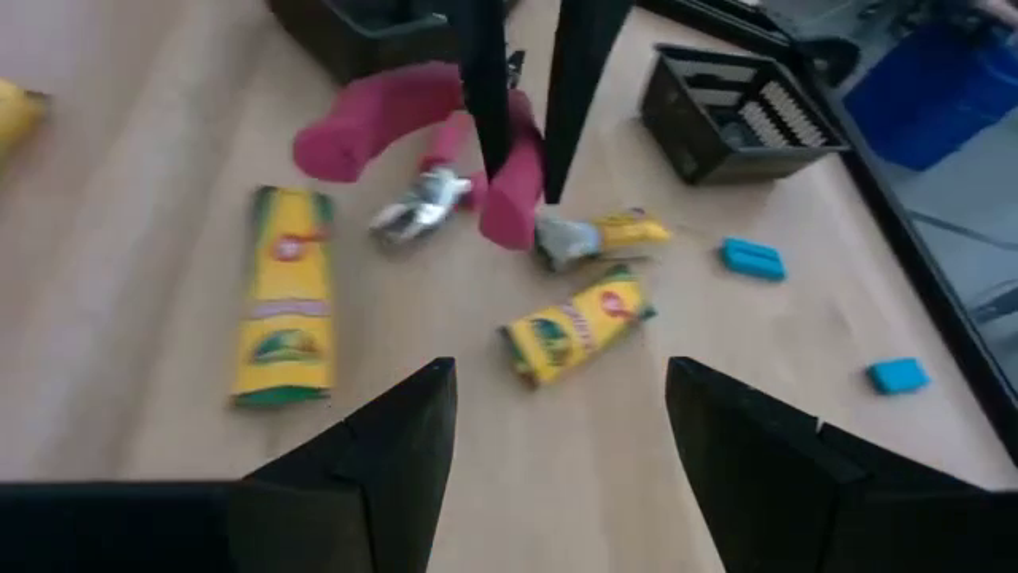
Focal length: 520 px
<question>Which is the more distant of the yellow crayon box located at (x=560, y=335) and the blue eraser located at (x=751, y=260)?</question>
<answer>the blue eraser</answer>
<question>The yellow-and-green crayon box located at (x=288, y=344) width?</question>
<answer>1.3 inches</answer>
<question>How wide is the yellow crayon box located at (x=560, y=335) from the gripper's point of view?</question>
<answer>1.1 inches</answer>
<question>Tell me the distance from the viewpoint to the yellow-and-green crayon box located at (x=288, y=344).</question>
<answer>7.9 inches</answer>
